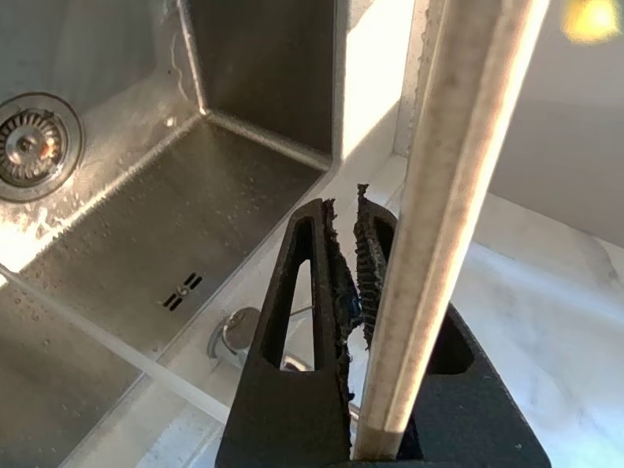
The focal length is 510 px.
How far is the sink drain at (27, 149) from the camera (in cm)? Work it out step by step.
Physical size ≈ 11.1 cm
Endpoints: (27, 94), (27, 200)
Size in the image = 200 - 94 = 106 px
Depth = focal length · physical size / size in the image = 510 · 11.1 / 106 = 53.4 cm
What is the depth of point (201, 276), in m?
0.56
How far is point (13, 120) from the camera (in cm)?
48.2
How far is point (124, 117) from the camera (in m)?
0.59
